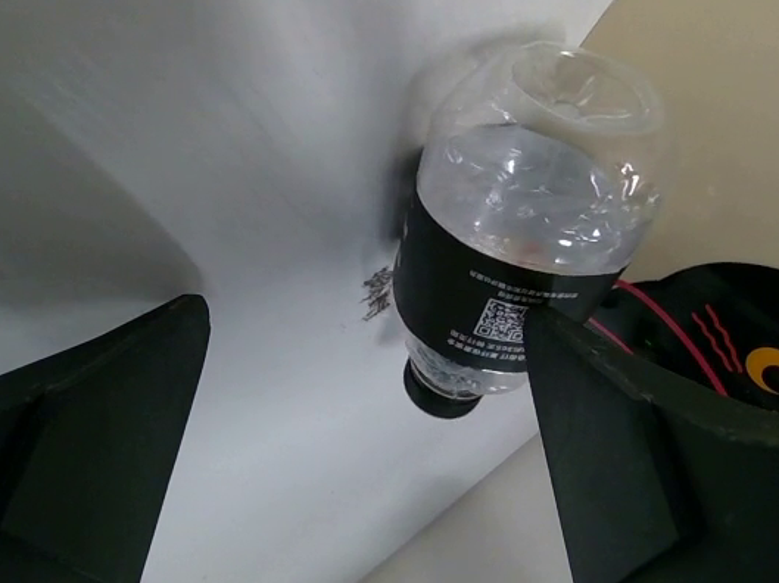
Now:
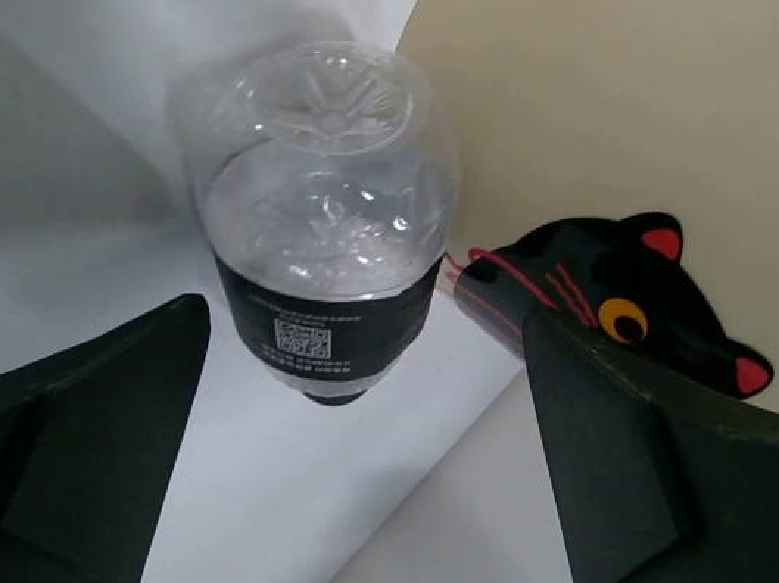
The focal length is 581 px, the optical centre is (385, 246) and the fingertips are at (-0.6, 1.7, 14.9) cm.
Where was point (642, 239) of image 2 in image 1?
out of view
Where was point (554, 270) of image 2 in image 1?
[702, 310]
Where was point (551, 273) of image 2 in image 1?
[697, 313]
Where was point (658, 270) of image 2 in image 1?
out of view
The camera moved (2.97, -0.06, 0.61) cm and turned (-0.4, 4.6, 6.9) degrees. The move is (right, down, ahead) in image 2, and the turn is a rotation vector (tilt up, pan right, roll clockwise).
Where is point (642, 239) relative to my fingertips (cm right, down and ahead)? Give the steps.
Same point in image 1: out of view, so can't triangulate
Depth by eye ≈ 13.6 cm
Right of the camera = (x - centre x) · depth / focal length = (642 - 385) · 13.6 / 581 = 6.0 cm
Down from the camera = (y - centre y) · depth / focal length = (239 - 246) · 13.6 / 581 = -0.2 cm
Offset = (right, down, depth) - fingertips = (6.0, -0.2, 13.6) - (-0.6, 1.7, 14.9) = (6.6, -1.9, -1.3) cm
Between the fingers? no
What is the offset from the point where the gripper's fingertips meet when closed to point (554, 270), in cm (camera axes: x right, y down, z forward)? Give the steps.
Same point in image 1: (702, 310)
Lens distortion: small
Corrected for the turn = (702, 310) rotated by (0.4, -4.6, -6.9) degrees = (649, 269)
Disparity in x = 649 - 554 = 95 px
Pixels from centre = 649 - 385 = 264 px
Depth = (focal length · move right - pixels from centre · move ahead) / disparity = (581 · 2.97 - 264 · 0.61) / 95 = (1725.57 - 161.04) / 95 = 1564.53 / 95 = 16.5 cm
Right of the camera = (x - centre x) · depth / focal length = (554 - 385) · 16.5 / 581 = 4.8 cm
Down from the camera = (y - centre y) · depth / focal length = (270 - 246) · 16.5 / 581 = 0.7 cm
Offset = (right, down, depth) - fingertips = (4.8, 0.7, 16.5) - (-0.6, 1.7, 14.9) = (5.4, -1.0, 1.6) cm
Between the fingers? no
